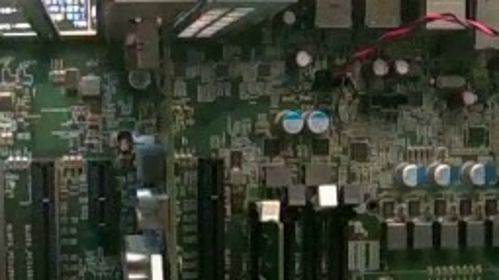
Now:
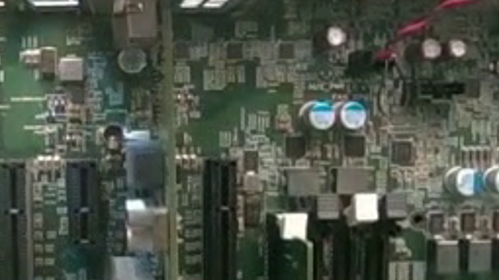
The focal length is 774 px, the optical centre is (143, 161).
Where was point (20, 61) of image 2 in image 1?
[49, 80]
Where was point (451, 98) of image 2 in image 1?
[398, 108]
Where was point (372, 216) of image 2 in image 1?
[333, 203]
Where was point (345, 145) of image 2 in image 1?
[312, 146]
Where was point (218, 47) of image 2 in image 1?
[208, 68]
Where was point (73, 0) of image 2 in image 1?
[91, 30]
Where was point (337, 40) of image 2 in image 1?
[304, 61]
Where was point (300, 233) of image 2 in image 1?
[274, 217]
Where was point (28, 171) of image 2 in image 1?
[56, 168]
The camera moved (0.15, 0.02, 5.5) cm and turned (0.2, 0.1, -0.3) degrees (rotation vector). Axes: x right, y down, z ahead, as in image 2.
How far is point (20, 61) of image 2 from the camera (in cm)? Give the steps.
Same point in image 1: (49, 80)
Lens distortion: small
Corrected for the turn = (49, 80) rotated by (-0.2, -0.1, 0.3) degrees = (48, 82)
Shift in x = 48 - 20 = 28 px
Pixels from centre = 48 - 143 = -95 px
Depth = (focal length × move right - pixels from centre × move ahead) / shift = (774 × 0.15 - (-95) × 5.5) / 28 = (116.1 - (-522.5)) / 28 = 638.6 / 28 = 22.8 cm
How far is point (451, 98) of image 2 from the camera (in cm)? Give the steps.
Same point in image 1: (398, 108)
Lens distortion: small
Corrected for the turn = (398, 108) rotated by (-0.2, -0.1, 0.3) degrees = (397, 112)
Shift in x = 397 - 451 = -54 px
Pixels from centre = 397 - 143 = 254 px
Depth = (focal length × move right - pixels from centre × move ahead) / shift = (774 × 0.15 - 254 × 5.5) / (-54) = (116.1 - 1397) / (-54) = -1280.9 / (-54) = 23.7 cm
